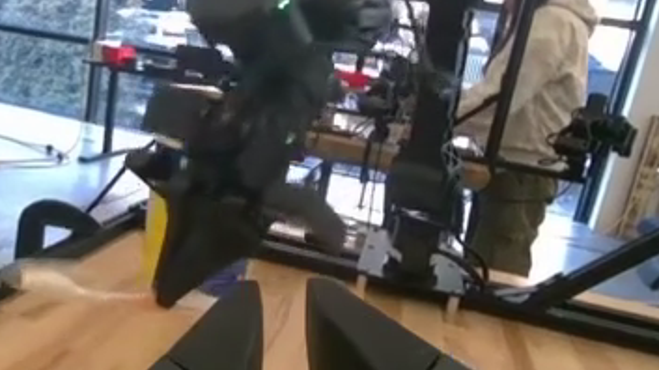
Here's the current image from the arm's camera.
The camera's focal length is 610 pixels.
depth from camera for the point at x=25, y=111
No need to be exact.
about 491 cm
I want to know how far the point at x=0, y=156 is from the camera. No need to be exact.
about 406 cm
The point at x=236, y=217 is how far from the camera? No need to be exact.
about 38 cm
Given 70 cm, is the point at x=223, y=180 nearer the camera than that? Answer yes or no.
yes
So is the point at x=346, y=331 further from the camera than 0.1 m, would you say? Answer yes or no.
no
